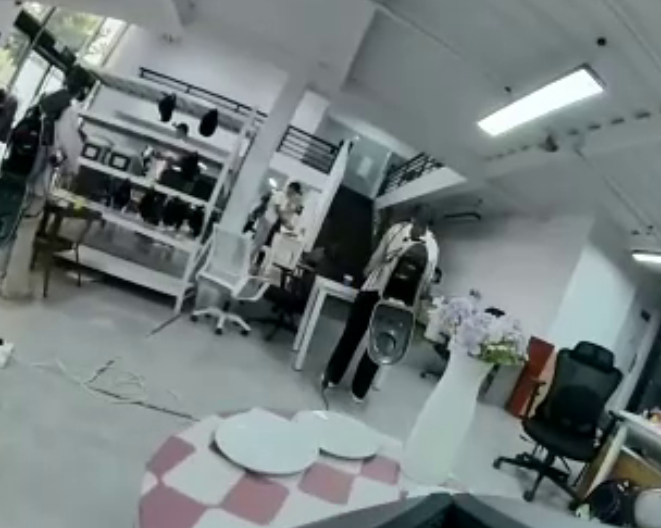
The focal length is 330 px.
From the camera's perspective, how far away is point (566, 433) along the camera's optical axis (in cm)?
156.6

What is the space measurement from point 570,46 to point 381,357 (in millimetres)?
2510

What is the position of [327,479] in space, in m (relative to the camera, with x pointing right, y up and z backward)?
(-0.022, -0.297, -0.410)

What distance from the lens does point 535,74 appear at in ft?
7.02

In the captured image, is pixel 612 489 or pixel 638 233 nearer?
pixel 612 489

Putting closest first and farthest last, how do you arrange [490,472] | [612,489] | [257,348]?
[612,489], [490,472], [257,348]

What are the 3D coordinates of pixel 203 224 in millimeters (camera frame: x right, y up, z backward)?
(-1136, 363, -3108)

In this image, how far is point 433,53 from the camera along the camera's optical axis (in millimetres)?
2606

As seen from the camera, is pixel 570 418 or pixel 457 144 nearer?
pixel 570 418

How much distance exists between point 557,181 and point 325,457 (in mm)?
4099

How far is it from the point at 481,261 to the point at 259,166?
11.693ft

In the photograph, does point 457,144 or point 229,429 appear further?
point 457,144

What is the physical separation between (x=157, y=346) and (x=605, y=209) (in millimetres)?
4763

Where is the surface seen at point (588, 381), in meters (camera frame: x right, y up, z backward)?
(1.769, -0.779, -1.705)

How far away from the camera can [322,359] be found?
10.296ft

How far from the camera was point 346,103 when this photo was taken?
3.74m

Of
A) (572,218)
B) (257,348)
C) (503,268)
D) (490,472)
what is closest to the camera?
(490,472)

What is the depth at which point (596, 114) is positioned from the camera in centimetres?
205.1

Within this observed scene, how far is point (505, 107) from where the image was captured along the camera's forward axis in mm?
2141

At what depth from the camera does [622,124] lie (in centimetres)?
189.9

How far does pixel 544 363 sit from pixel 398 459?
11.323 ft

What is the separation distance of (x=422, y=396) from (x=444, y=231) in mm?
4244

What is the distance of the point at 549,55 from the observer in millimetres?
1884
